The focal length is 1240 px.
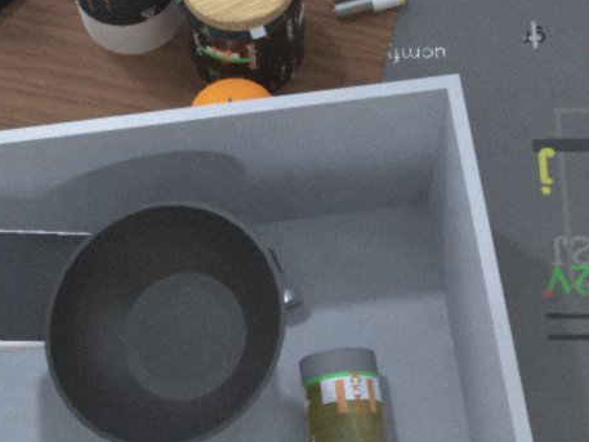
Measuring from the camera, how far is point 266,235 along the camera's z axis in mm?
830

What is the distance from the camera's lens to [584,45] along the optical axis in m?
0.88

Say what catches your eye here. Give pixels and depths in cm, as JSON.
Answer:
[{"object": "jar", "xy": [242, 5], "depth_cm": 77.4}, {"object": "bowl", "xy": [165, 325], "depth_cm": 68.2}]

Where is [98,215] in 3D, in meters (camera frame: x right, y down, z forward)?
(-0.125, -0.003, 0.786)

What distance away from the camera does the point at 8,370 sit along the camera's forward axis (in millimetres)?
801

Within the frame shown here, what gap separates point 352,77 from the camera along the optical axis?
87.2 cm

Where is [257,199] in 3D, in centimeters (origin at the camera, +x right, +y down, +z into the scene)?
(-2.4, -1.4, 79.2)

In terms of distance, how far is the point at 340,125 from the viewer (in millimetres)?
706

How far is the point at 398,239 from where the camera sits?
82.5 centimetres

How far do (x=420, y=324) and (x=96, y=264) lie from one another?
0.23m

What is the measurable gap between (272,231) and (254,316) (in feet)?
0.56

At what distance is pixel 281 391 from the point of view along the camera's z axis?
79.1cm

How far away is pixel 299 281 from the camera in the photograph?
0.82 meters
